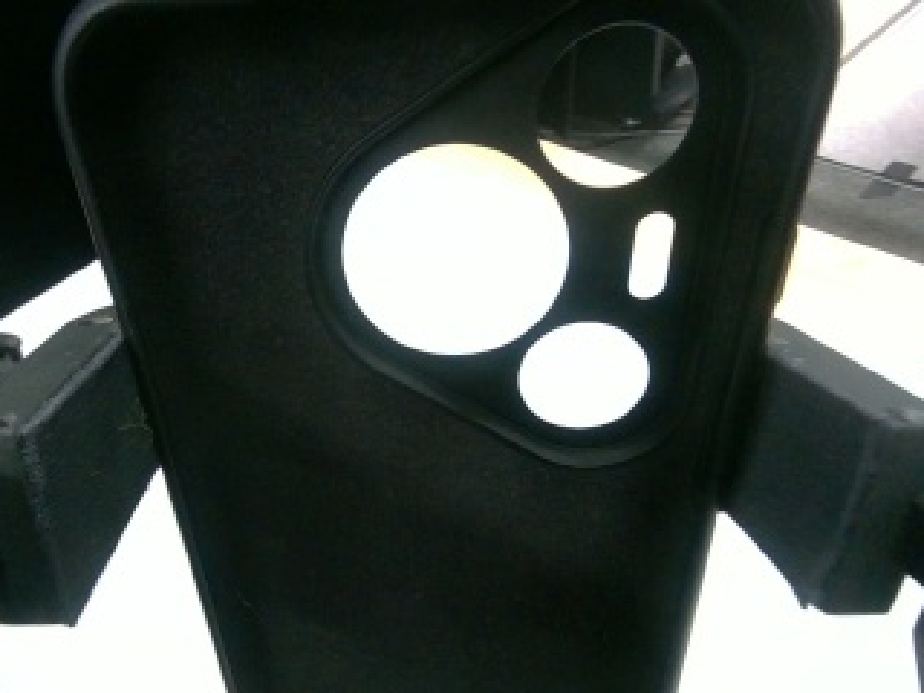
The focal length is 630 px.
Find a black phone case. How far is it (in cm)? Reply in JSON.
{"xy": [443, 544], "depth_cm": 8.9}
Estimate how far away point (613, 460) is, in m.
0.08
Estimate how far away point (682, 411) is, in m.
0.08
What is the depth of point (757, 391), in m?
0.08
